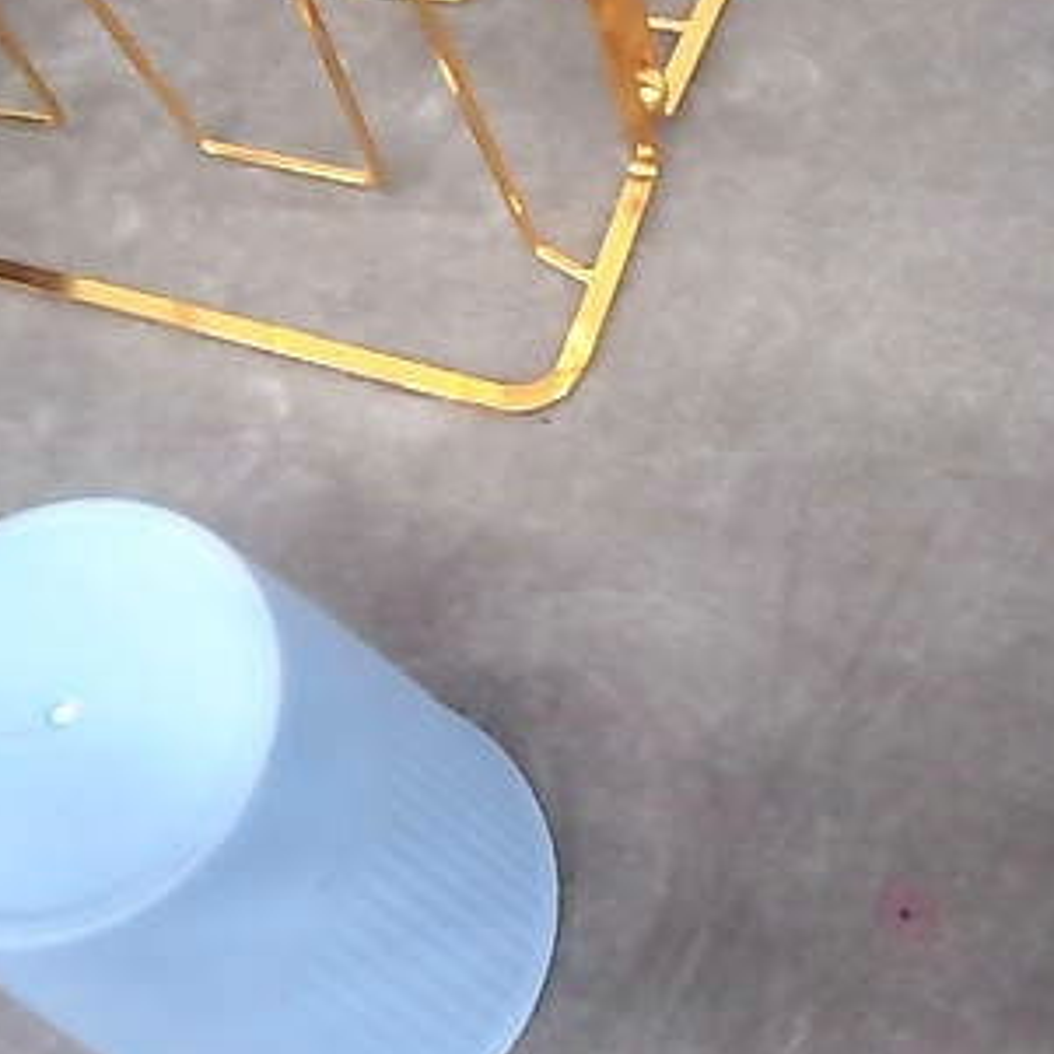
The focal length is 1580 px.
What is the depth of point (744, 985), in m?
0.265
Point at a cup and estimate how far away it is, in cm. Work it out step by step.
Location: (131, 775)
Edges: (59, 1024), (341, 627)
Apparent span = √((341 − 59)² + (1024 − 627)²) = 487 px
Actual span ≈ 6.0 cm
Distance = focal length × actual span / apparent span = 1580 × 6.0 / 487 = 19.5 cm
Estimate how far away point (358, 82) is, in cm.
36.1
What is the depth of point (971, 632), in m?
0.282
